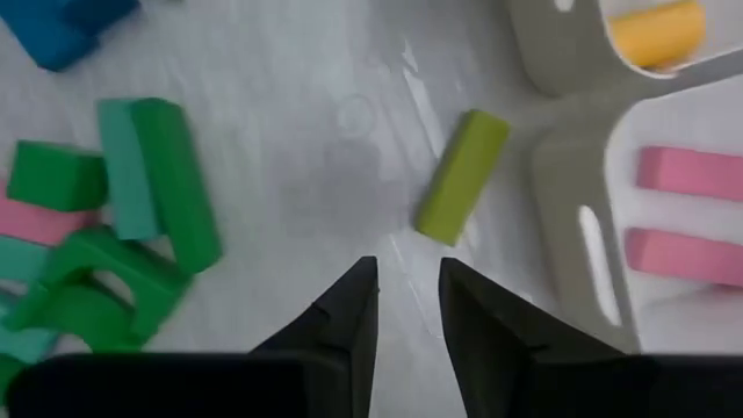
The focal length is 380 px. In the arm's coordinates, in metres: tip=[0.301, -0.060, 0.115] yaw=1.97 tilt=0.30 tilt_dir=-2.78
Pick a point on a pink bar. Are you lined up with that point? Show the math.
Pink bar: at (687, 172)
Going straight down, the gripper lands at: (386, 227)
Error right in the image ≈ 0.172 m
Error up in the image ≈ 0.035 m
Image right, in the arm's axes = (cos(yaw), sin(yaw)) = (cos(1.97), sin(1.97)) = (-0.389, 0.921)
Image up, in the arm's axes = (-sin(yaw), cos(yaw)) = (-0.921, -0.389)
Move = error right · image right + error up · image up = 0.172 · (-0.389, 0.921) + 0.035 · (-0.921, -0.389) = (-0.099, 0.145) m
Target = tip + move = (0.301, -0.060) + (-0.099, 0.145) = (0.202, 0.085) m
Length of the move = √((-0.099)² + 0.145²) = 0.176 m
Lined up (within 0.02 m)? 0.176 ≥ 0.02, so no
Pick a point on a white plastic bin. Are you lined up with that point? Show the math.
White plastic bin: at (664, 314)
Going straight down, the gripper lands at: (386, 227)
Error right in the image ≈ 0.165 m
Error up in the image ≈ -0.049 m
Image right, in the arm's axes = (cos(yaw), sin(yaw)) = (cos(1.97), sin(1.97)) = (-0.389, 0.921)
Image up, in the arm's axes = (-sin(yaw), cos(yaw)) = (-0.921, -0.389)
Move = error right · image right + error up · image up = 0.165 · (-0.389, 0.921) + (-0.049) · (-0.921, -0.389) = (-0.019, 0.171) m
Target = tip + move = (0.301, -0.060) + (-0.019, 0.171) = (0.282, 0.111) m
Length of the move = √((-0.019)² + 0.171²) = 0.172 m
Lined up (within 0.02 m)? 0.172 ≥ 0.02, so no
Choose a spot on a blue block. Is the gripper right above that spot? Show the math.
Blue block: at (55, 42)
Going straight down, the gripper lands at: (386, 227)
Error right in the image ≈ -0.172 m
Error up in the image ≈ 0.099 m
Image right, in the arm's axes = (cos(yaw), sin(yaw)) = (cos(1.97), sin(1.97)) = (-0.389, 0.921)
Image up, in the arm's axes = (-sin(yaw), cos(yaw)) = (-0.921, -0.389)
Move = error right · image right + error up · image up = -0.172 · (-0.389, 0.921) + 0.099 · (-0.921, -0.389) = (-0.024, -0.197) m
Target = tip + move = (0.301, -0.060) + (-0.024, -0.197) = (0.277, -0.257) m
Length of the move = √((-0.024)² + (-0.197)²) = 0.198 m
Lined up (within 0.02 m)? 0.198 ≥ 0.02, so no
